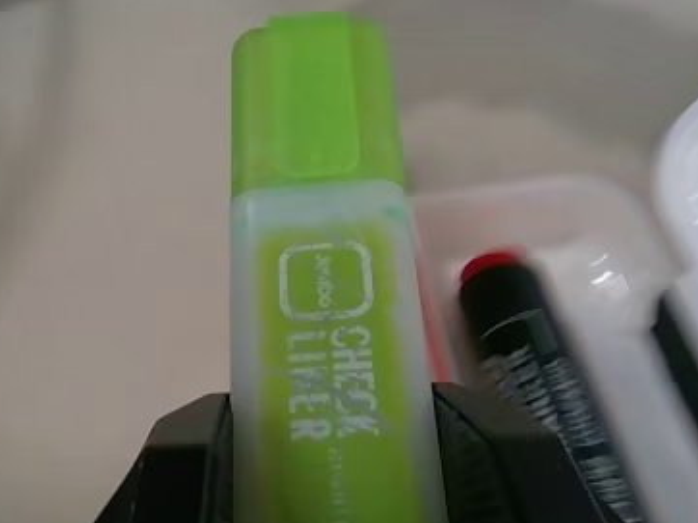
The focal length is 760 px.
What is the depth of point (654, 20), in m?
0.231
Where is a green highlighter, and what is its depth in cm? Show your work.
Pixel: (326, 469)
Endpoints: (238, 414), (433, 413)
Apparent size = sqrt((433 - 238)^2 + (414 - 413)^2) = 195 px
True size: about 2.3 cm
Depth = focal length * true size / apparent size = 760 * 2.3 / 195 = 9.0 cm
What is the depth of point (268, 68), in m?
0.116
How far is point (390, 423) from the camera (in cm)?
8.6
